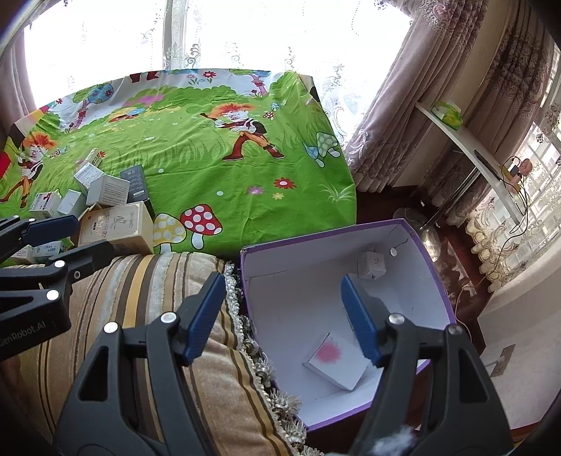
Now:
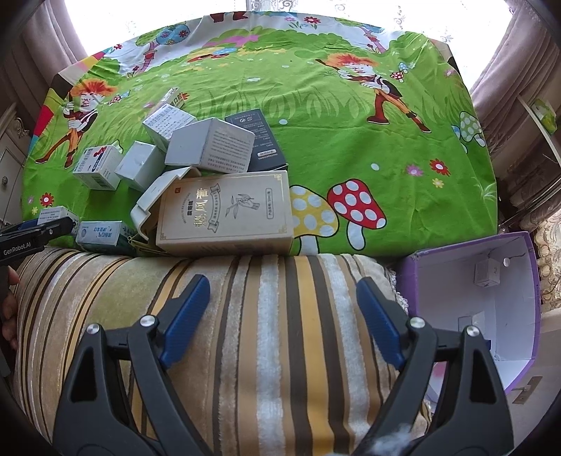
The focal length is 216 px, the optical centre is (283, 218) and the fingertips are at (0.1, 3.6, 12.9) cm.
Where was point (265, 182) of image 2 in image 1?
[131, 208]
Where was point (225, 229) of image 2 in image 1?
[109, 235]
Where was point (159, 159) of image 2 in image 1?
[83, 201]
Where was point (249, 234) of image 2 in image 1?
[120, 236]
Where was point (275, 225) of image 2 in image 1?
[133, 230]
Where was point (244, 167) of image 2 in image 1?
[123, 202]
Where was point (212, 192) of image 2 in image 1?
[105, 217]
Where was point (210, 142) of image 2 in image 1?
[103, 188]
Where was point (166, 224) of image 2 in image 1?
[82, 236]
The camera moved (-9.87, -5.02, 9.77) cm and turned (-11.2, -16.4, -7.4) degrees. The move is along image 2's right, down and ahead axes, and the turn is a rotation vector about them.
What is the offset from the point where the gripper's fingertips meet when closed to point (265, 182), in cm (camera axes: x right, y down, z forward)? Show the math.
Match in image 1: (131, 208)
Lens distortion: too large to triangulate
Depth by eye ≈ 15.0 cm
Right of the camera = (x - centre x) · depth / focal length = (265 - 283) · 15.0 / 216 = -1.2 cm
Down from the camera = (y - centre y) · depth / focal length = (182 - 218) · 15.0 / 216 = -2.5 cm
From the fingertips = (right, down, depth) - fingertips = (-1.2, -2.5, 15.0) - (0.1, 3.6, 12.9) = (-1.3, -6.1, 2.1) cm
Between the fingers? no
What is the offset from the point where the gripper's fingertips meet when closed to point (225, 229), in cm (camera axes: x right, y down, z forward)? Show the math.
Match in image 1: (109, 235)
Lens distortion: significant, but it mostly cancels in the depth
Without the rotation = (109, 235) rotated by (11.2, 16.4, 7.4) degrees = (194, 177)
Shift in y = 177 - 229 = -52 px
Pixels from centre = 177 - 218 = -41 px
Depth = (focal length · move down - pixels from centre · move ahead) / shift = (216 · (-5.02) - (-41) · 9.77) / (-52) = (-1084.32 - (-400.57)) / (-52) = -683.75 / (-52) = 13.1 cm
Right of the camera = (x - centre x) · depth / focal length = (225 - 283) · 13.1 / 216 = -3.5 cm
Down from the camera = (y - centre y) · depth / focal length = (229 - 218) · 13.1 / 216 = 0.7 cm
From the fingertips = (right, down, depth) - fingertips = (-3.5, 0.7, 13.1) - (0.1, 3.6, 12.9) = (-3.6, -2.9, 0.2) cm
Between the fingers? no
